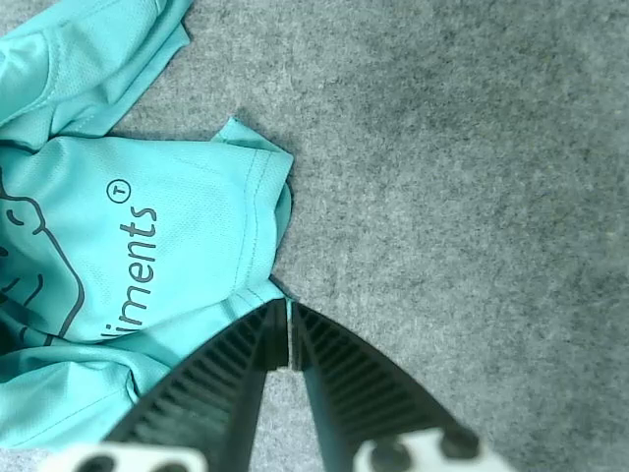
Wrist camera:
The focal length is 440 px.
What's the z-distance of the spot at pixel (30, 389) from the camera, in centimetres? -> 20.7 cm
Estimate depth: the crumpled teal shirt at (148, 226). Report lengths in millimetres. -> 215 mm
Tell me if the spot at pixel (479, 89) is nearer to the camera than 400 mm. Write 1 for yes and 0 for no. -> 1
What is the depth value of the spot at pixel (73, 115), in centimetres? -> 20.5 cm
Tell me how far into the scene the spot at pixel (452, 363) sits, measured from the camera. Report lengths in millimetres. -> 239 mm
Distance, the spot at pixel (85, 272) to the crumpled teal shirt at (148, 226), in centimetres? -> 4.5 cm
